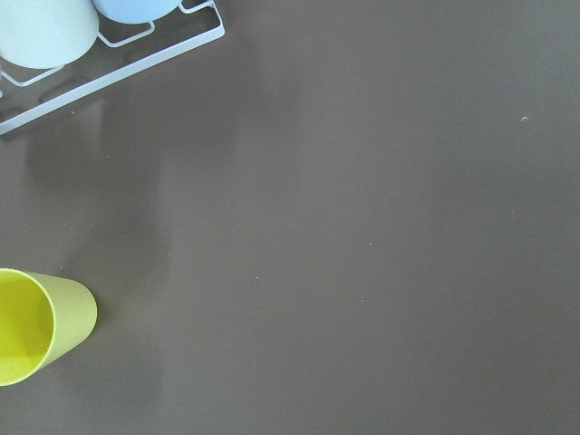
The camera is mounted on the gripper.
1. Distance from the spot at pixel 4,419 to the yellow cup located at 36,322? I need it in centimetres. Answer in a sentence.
A straight line from the yellow cup located at 36,322 to the spot at pixel 4,419 would be 8.6 cm long.
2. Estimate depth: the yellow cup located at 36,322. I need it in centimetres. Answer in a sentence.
The yellow cup located at 36,322 appears at a camera distance of 35.1 cm.
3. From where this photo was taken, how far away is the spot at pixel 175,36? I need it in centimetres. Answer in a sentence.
The spot at pixel 175,36 has a depth from the camera of 38.2 cm.
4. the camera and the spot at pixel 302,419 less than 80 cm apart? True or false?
true
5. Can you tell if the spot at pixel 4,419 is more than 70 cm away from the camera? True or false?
false
